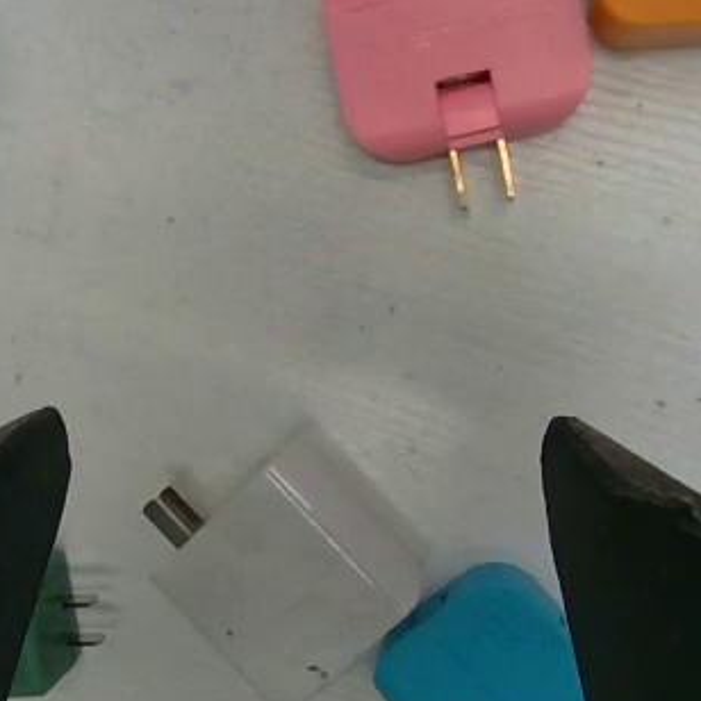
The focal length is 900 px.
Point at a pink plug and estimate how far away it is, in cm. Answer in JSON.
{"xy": [454, 17], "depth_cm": 22.8}
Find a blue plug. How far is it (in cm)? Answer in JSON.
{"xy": [479, 667], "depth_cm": 25.2}
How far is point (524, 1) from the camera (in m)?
0.224
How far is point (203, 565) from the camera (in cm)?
25.0
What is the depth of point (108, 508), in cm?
28.4
